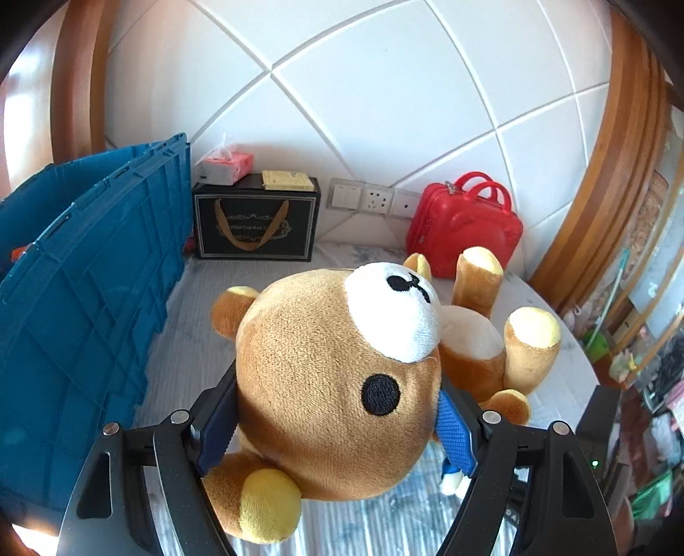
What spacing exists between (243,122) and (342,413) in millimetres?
632

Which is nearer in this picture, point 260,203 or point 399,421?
point 399,421

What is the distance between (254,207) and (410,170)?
0.404 meters

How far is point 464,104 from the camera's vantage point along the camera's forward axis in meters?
0.490

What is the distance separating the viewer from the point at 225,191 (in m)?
0.475

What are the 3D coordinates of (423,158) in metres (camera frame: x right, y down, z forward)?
(0.225, -0.345, 0.599)

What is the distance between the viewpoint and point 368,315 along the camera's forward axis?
101 millimetres

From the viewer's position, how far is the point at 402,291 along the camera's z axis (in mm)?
102

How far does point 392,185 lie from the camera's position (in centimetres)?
64.7

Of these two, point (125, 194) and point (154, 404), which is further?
point (154, 404)

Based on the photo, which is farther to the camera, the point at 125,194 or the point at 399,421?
the point at 125,194

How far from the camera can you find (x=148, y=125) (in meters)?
0.430

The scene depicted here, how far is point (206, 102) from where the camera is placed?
1.428 ft

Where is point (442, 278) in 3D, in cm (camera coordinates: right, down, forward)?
(29.2, -3.5, 69.1)

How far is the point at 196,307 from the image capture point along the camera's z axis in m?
0.470

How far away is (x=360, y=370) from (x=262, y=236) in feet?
1.714

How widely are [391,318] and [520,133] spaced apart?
0.829 m

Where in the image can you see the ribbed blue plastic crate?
(86, 278)
